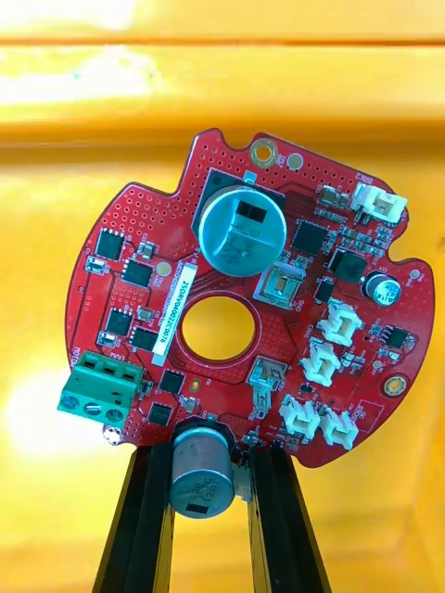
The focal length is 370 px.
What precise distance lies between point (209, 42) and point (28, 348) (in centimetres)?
15.1

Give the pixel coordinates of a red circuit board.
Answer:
(307,306)

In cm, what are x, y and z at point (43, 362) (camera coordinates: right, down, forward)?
(-8.2, 3.6, 17.3)

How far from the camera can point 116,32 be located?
75 mm

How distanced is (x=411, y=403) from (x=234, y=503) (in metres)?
0.119

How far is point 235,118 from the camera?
0.086 meters

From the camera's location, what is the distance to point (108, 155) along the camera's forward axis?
5.61 inches

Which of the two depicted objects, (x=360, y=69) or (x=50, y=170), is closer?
(x=360, y=69)

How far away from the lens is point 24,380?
17.6 cm

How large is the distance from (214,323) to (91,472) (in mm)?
113

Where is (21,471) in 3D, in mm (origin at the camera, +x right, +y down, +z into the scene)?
(-104, 100, 196)

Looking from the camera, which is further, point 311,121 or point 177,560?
point 177,560

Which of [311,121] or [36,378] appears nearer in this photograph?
[311,121]

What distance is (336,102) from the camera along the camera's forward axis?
3.32 inches

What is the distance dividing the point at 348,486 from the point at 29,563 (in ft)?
0.656

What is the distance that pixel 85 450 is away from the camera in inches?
7.68

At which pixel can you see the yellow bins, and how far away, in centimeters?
(93, 84), 7.9 centimeters

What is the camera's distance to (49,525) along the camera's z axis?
0.695 ft

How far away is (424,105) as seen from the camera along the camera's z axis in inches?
3.39
